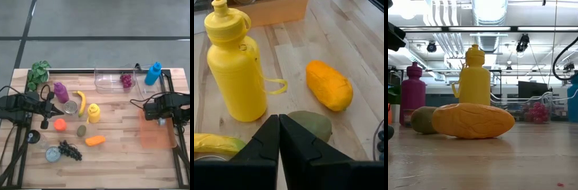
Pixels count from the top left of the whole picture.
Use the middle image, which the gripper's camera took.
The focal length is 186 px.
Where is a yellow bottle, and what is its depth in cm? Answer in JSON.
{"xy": [234, 69], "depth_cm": 23.3}
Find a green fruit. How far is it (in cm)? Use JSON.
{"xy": [312, 124], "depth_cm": 26.0}
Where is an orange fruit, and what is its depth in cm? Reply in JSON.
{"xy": [328, 86], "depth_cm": 30.1}
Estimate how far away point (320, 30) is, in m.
0.489
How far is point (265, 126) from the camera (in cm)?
8.7
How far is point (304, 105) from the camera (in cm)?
33.4
